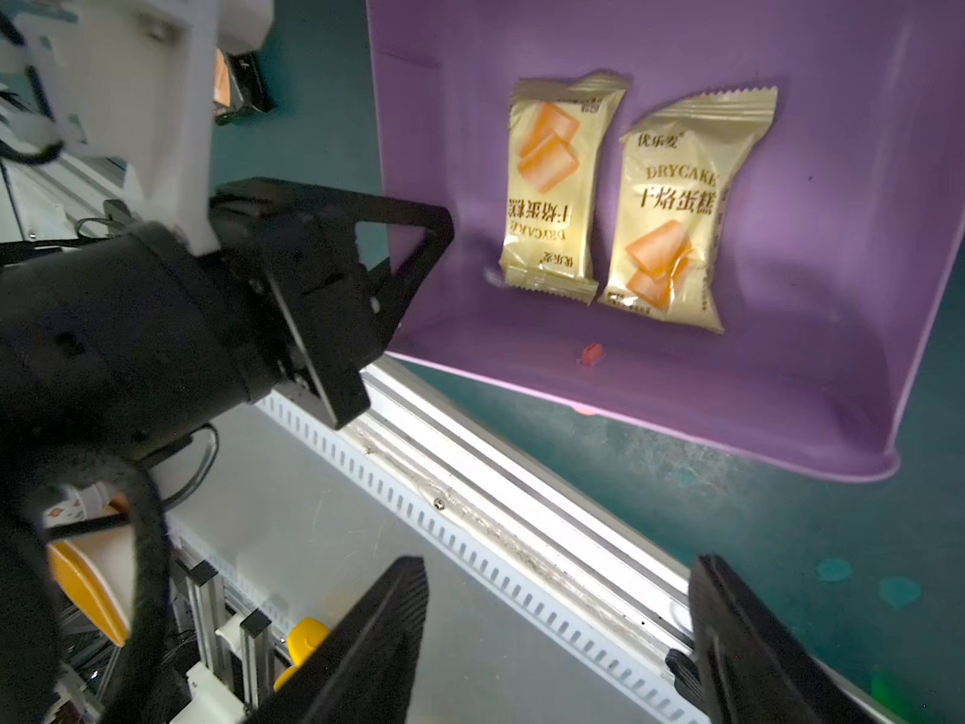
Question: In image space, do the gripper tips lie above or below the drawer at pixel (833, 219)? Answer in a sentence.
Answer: The gripper tips appear below the drawer at pixel (833, 219) in the photo.

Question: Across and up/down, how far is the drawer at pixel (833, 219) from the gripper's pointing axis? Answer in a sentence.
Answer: Move the gripper 12.2 cm to the right and 6.0 cm up.

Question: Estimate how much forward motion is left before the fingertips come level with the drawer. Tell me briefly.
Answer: About 12.1 cm, forward only.

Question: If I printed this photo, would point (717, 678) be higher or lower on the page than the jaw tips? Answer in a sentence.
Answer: Point (717, 678) is lower in the photo.

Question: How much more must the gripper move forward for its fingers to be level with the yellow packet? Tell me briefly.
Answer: Approximately 17.1 cm.

